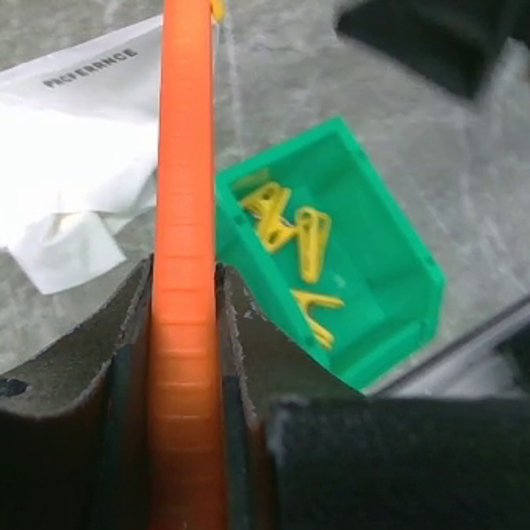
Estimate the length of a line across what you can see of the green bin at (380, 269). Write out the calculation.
Actual span ≈ 18.1 cm
Opposite edges: (259, 154), (395, 364)
Span in pixels = √((395 - 259)² + (364 - 154)²) = 250 px
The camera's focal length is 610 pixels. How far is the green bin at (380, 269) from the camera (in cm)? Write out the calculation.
Depth = focal length × actual span / span in pixels = 610 × 18.1 / 250 = 44.2 cm
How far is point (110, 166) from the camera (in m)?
0.470
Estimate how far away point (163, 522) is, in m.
0.096
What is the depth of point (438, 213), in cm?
54.9
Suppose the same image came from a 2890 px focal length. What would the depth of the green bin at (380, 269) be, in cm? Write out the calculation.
Depth = focal length × actual span / span in pixels = 2890 × 18.1 / 250 = 209.2 cm
